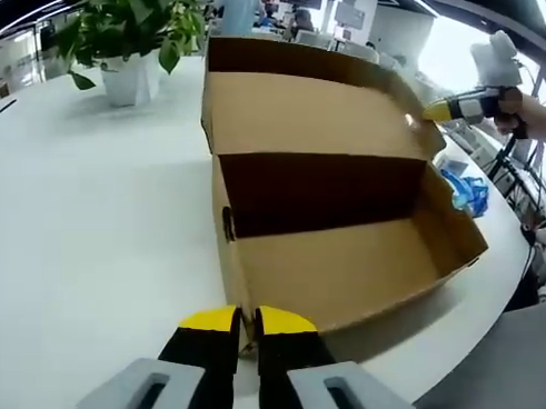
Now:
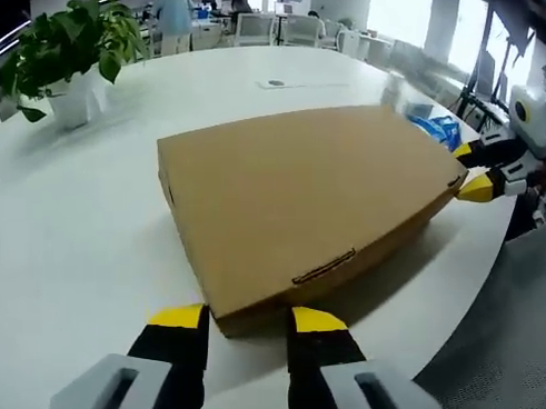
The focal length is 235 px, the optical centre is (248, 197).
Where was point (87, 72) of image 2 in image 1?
[145, 56]
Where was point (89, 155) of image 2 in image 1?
[132, 137]
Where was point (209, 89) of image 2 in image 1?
hidden
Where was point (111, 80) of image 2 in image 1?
[168, 70]
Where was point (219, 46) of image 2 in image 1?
hidden
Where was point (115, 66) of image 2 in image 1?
[174, 57]
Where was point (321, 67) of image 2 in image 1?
hidden
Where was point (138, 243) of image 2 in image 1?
[166, 237]
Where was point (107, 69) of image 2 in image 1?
[166, 59]
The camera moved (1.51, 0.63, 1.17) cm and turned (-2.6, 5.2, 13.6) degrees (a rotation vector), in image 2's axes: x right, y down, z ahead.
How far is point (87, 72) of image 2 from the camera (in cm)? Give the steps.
In image 1: (145, 56)
Lens distortion: too large to triangulate
Estimated depth ≈ 34.0 cm
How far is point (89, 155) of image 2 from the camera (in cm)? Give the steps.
In image 1: (132, 137)
Lens distortion: too large to triangulate
Estimated depth ≈ 33.2 cm
